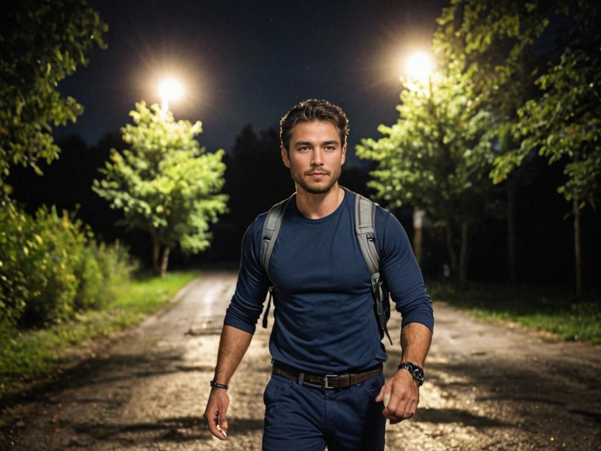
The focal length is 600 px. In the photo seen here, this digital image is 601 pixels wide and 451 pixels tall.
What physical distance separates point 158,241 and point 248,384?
1003 inches

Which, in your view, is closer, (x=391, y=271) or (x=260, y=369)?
(x=391, y=271)

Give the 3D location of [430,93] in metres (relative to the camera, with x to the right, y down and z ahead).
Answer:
(4.71, -4.77, 21.67)

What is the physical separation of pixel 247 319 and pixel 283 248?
1.59 ft

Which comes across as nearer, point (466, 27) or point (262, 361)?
point (262, 361)

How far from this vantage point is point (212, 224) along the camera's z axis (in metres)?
75.2

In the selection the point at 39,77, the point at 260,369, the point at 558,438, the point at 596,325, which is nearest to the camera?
the point at 558,438

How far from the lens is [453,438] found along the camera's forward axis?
5500mm

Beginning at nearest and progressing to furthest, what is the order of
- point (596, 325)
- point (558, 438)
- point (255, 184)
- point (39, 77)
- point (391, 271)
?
point (391, 271)
point (558, 438)
point (39, 77)
point (596, 325)
point (255, 184)

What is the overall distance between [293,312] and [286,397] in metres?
0.40

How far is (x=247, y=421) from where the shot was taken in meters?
6.07

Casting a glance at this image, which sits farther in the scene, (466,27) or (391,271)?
(466,27)

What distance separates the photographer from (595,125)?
1051 cm

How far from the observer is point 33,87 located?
745 centimetres

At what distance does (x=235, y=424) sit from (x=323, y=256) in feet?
12.2

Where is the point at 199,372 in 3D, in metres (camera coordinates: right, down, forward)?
(-1.45, 2.11, 8.63)

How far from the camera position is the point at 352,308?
279 cm

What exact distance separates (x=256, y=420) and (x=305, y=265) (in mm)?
3782

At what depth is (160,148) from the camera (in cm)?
3047

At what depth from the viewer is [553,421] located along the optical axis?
19.7 ft

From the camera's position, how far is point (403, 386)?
2455 millimetres

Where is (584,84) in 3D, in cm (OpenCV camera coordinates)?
(484, -240, 1018)

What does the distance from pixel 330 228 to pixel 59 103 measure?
6155 millimetres
